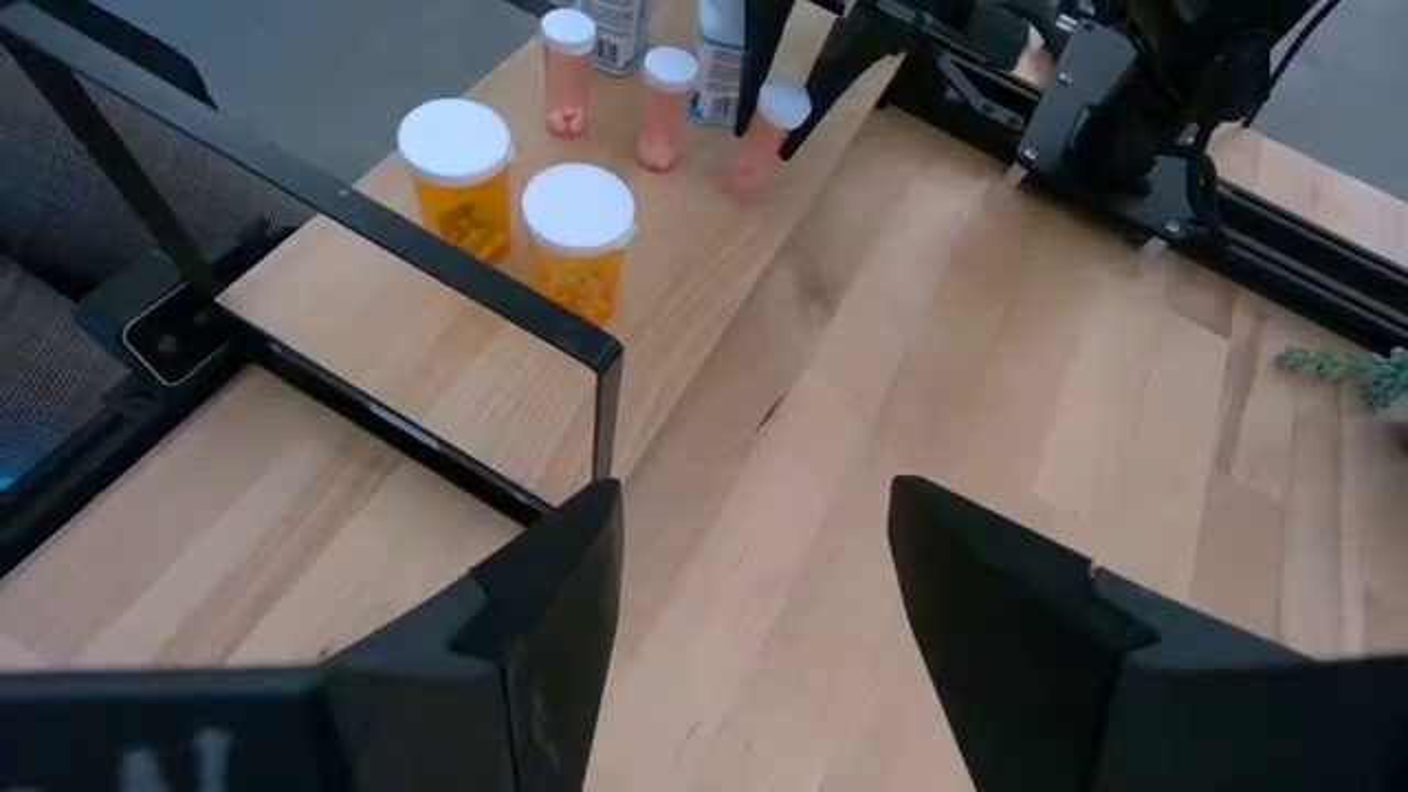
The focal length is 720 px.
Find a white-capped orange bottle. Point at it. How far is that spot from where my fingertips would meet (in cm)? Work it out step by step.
Where the fingertips would meet: pixel (773, 512), depth ≈ 10.9 cm
White-capped orange bottle: pixel (672, 67), depth ≈ 34.7 cm
Forward = object depth - fingertip depth = 34.7 - 10.9 = 23.8 cm
Right of the fingertips ≈ -2.6 cm
Down from the fingertips ≈ -17.7 cm
Distance = sqrt(forward^2 + right^2 + down^2) = sqrt(23.8^2 + (-2.6)^2 + (-17.7)^2) = 29.8 cm
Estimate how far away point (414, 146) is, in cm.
28.9
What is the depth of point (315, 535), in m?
0.317
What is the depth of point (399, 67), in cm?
165.3
